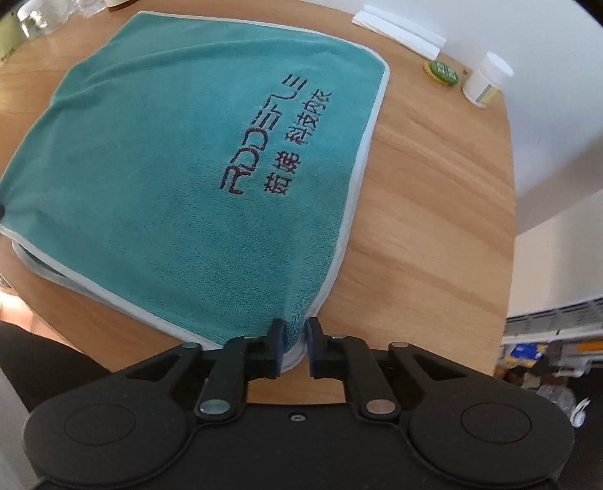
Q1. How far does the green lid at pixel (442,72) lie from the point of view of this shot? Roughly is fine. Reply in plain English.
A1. Somewhere near 24 cm.

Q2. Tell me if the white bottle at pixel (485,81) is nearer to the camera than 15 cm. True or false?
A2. false

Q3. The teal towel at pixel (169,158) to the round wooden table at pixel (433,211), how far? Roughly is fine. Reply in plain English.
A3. Close to 21 cm.

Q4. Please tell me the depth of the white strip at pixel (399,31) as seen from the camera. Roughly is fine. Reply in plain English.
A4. Estimated at 26 cm.

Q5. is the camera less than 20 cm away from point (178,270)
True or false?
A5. true

